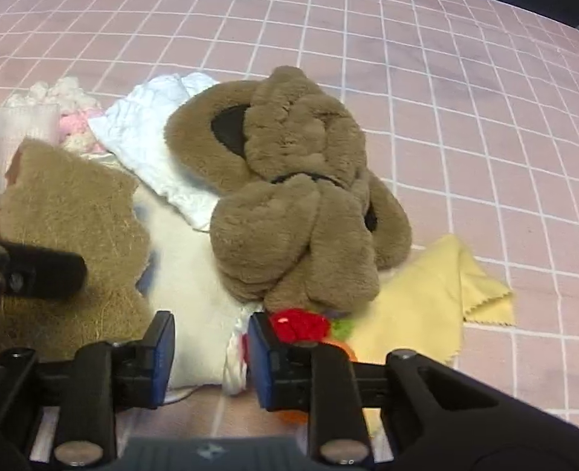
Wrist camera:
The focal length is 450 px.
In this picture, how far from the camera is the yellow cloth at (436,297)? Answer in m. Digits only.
0.215
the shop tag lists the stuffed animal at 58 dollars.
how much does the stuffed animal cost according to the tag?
58 dollars
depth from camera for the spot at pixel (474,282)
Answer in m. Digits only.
0.229
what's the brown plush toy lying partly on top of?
it's lying partly on a pale, whitish cloth.
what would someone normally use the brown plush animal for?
it's a soft toy for cuddling or playing with.
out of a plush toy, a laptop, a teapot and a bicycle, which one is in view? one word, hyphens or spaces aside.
plush
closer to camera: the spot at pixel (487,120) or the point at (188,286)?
point at (188,286)
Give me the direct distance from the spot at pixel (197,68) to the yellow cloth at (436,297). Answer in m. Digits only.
0.240
